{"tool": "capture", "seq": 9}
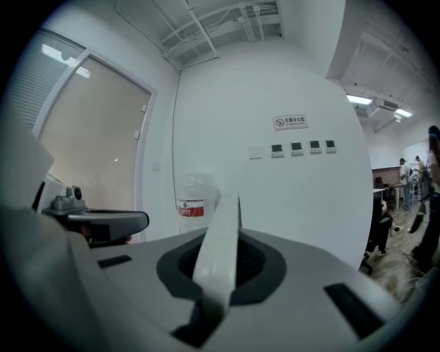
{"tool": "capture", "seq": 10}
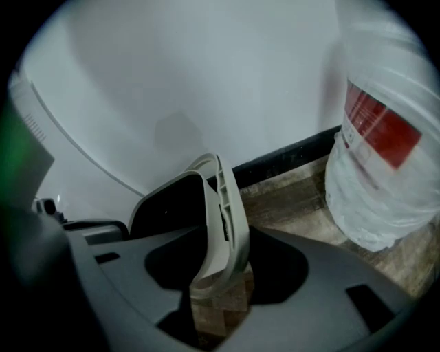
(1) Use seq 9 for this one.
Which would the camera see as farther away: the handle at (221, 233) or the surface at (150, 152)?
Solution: the surface at (150, 152)
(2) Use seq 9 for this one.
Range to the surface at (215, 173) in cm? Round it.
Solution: 82 centimetres
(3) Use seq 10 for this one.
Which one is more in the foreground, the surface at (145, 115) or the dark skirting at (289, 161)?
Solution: the surface at (145, 115)
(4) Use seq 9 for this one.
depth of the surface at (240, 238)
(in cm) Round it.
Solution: 7 centimetres
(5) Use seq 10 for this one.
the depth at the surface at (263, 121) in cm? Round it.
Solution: 20 centimetres
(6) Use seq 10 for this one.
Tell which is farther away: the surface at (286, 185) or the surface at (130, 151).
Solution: the surface at (286, 185)
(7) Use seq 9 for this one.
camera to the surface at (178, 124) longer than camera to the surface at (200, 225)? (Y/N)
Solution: Y
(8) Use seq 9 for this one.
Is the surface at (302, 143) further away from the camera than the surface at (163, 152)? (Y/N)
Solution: N
